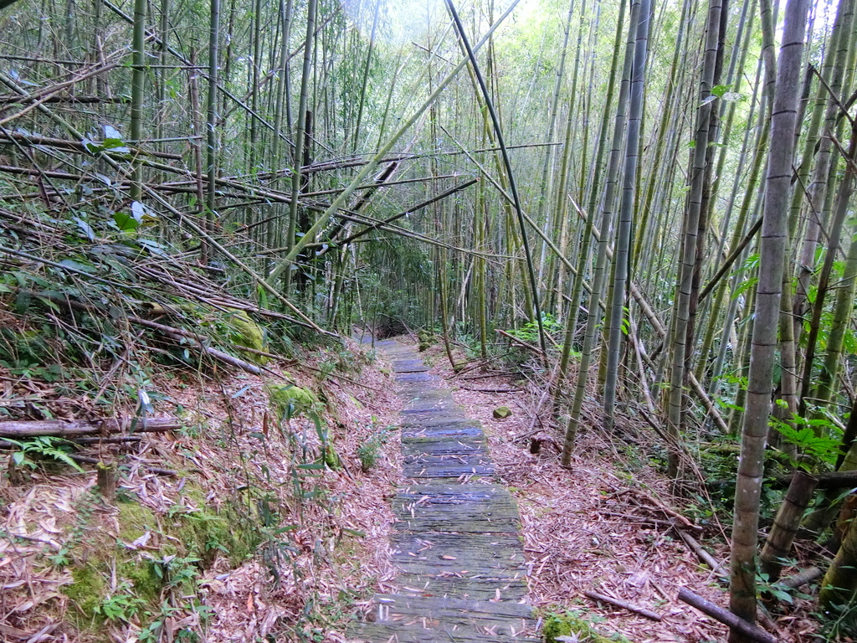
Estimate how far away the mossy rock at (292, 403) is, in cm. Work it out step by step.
Endpoints: (269, 400), (318, 400)
Physical span ≈ 29.0 cm
Span in pixels = 318 - 269 = 49 px
Focal length ≈ 450 px
Depth = focal length × physical span / span in pixels = 450 × 29.0 / 49 = 266.3 cm
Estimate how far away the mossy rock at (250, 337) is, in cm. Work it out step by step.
Endpoints: (230, 313), (266, 363)
Physical span ≈ 38.1 cm
Span in pixels = √((266 - 230)² + (363 - 313)²) = 62 px
Depth = focal length × physical span / span in pixels = 450 × 38.1 / 62 = 276.5 cm
